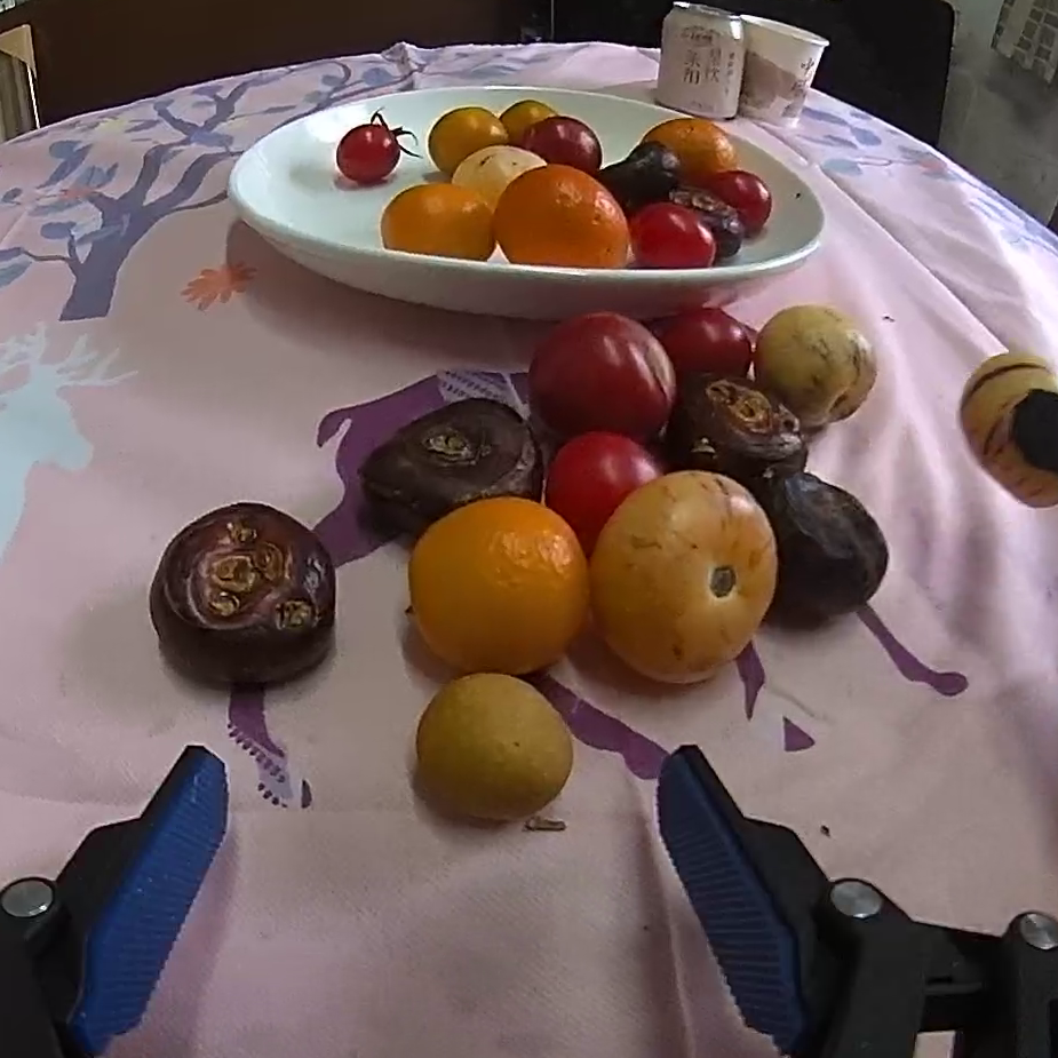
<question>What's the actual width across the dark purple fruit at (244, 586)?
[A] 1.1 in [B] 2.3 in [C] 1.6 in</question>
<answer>C</answer>
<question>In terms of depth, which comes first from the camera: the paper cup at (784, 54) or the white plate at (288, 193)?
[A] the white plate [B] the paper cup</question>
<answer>A</answer>
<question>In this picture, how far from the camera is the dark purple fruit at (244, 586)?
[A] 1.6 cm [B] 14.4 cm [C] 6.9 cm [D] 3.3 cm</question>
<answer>B</answer>
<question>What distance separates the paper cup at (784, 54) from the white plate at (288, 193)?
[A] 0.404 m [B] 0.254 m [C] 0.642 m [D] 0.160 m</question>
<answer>A</answer>
